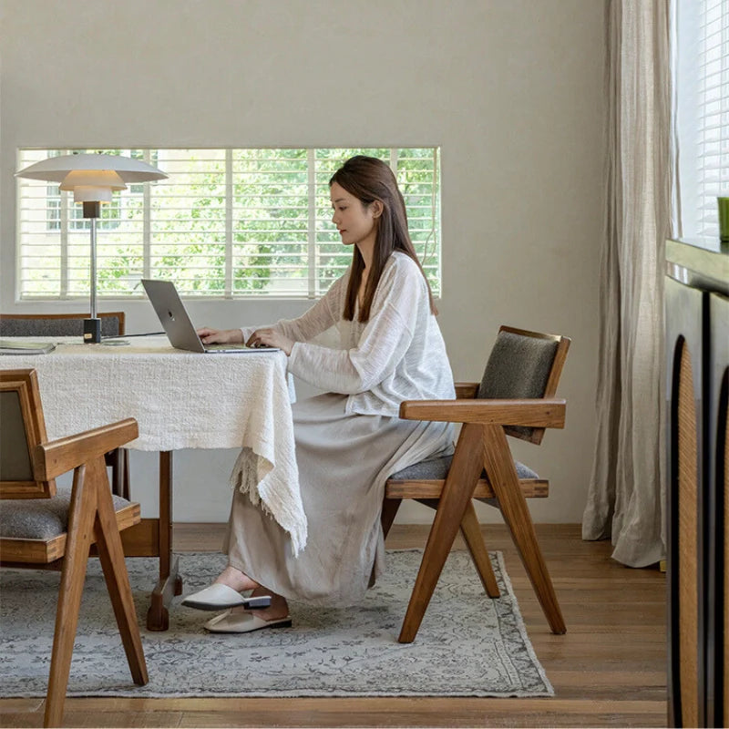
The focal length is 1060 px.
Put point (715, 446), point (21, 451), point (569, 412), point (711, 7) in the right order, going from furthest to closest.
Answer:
1. point (569, 412)
2. point (711, 7)
3. point (21, 451)
4. point (715, 446)

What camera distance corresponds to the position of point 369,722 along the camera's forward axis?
2270mm

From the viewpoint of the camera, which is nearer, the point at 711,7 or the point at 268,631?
the point at 268,631

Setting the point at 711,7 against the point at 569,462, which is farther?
the point at 569,462

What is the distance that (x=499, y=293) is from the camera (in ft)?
14.2

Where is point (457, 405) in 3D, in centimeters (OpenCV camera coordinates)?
(24, 11, 271)

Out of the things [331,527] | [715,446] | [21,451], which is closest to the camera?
[715,446]

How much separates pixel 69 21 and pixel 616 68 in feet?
7.21

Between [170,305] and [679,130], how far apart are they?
1.89m

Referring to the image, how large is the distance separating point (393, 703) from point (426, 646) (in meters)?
0.39

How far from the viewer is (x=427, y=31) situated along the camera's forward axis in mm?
4277

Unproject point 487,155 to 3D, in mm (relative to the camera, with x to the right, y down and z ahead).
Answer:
(497, -849, 4309)

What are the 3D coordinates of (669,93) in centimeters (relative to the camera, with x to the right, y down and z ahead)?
(102, -90, 354)

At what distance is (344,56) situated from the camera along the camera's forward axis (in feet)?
14.1

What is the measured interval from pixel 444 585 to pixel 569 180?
1.81m

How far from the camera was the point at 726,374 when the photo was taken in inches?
44.4

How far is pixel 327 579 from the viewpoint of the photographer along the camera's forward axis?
2.84 metres

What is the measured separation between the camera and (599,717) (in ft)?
7.46

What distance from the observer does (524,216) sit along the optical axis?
432 centimetres

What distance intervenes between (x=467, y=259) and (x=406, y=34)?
938 mm

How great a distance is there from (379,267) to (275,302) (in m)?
1.41

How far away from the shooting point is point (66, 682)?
2152mm
